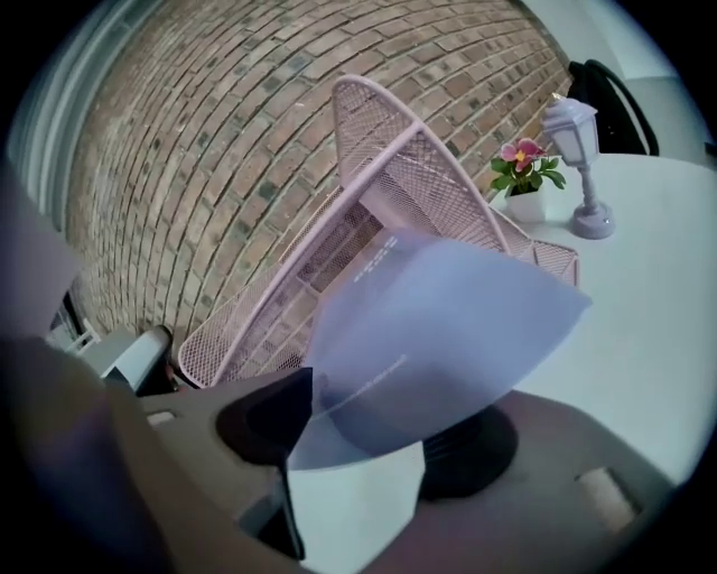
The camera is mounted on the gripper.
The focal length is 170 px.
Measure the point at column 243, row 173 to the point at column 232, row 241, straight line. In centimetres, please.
16.1 centimetres
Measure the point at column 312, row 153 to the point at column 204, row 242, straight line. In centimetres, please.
34.3 centimetres
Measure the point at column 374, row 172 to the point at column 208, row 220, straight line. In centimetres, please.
46.0 centimetres
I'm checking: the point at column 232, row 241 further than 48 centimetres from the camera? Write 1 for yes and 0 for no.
0
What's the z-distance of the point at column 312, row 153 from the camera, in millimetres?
295 millimetres
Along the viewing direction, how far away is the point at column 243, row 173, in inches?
11.5 inches
